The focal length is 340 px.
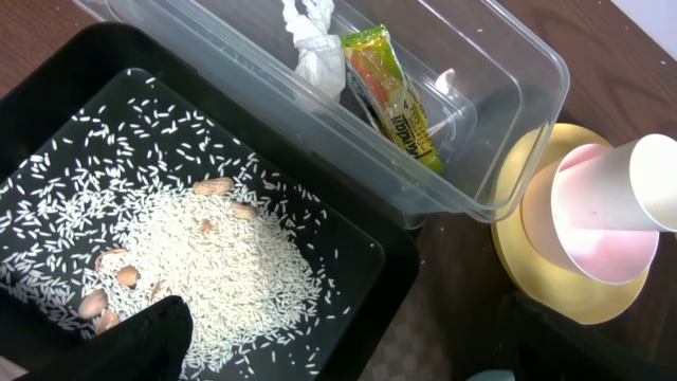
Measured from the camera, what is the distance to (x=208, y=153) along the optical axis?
25.4 centimetres

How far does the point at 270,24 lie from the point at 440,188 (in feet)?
0.66

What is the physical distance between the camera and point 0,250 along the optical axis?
21.1cm

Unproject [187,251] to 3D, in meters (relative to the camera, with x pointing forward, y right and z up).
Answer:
(0.239, -0.106, -0.042)

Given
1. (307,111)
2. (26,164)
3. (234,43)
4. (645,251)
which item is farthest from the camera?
(645,251)

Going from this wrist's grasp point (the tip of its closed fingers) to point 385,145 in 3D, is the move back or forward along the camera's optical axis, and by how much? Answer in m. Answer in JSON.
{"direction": "forward", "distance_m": 0.093}

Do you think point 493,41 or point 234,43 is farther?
point 493,41

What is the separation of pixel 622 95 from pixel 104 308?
54.7cm

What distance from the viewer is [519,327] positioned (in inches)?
3.08

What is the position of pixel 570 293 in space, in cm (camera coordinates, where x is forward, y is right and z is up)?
(32.0, 21.7, -9.6)

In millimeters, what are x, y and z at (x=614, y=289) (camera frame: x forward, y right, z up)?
(326, 263, -94)

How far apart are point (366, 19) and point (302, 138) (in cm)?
13.9

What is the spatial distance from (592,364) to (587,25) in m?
0.48

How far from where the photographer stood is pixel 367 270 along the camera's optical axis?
27.5 cm

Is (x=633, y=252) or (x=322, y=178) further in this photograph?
(x=633, y=252)

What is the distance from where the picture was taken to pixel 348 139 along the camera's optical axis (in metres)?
0.20

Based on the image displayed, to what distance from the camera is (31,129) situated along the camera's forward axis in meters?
0.22

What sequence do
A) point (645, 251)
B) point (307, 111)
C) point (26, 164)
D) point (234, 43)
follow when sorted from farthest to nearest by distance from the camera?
1. point (645, 251)
2. point (26, 164)
3. point (307, 111)
4. point (234, 43)

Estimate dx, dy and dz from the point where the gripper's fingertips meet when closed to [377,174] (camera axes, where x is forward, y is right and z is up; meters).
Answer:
(0.137, 0.026, 0.045)

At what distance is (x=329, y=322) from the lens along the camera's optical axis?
25.9 centimetres

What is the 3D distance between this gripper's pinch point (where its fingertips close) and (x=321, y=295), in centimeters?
17.2

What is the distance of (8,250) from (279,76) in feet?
0.66

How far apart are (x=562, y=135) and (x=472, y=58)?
156 millimetres

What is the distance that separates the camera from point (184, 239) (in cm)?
24.0

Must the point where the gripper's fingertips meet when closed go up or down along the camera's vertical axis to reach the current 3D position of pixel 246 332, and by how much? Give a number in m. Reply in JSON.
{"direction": "down", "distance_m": 0.066}

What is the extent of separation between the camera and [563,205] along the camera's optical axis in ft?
1.04

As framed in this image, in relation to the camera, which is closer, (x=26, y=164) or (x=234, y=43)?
(x=234, y=43)
